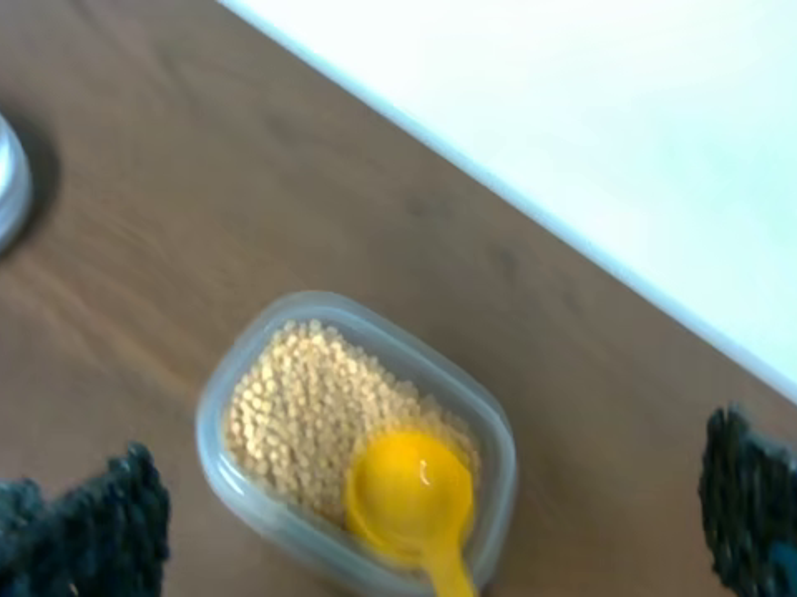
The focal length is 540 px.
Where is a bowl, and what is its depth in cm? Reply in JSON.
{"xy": [311, 539], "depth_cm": 23.4}
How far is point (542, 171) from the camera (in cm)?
52.2
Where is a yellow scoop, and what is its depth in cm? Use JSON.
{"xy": [407, 499], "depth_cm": 27.3}
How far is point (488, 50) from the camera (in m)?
0.459
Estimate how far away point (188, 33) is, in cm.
46.2
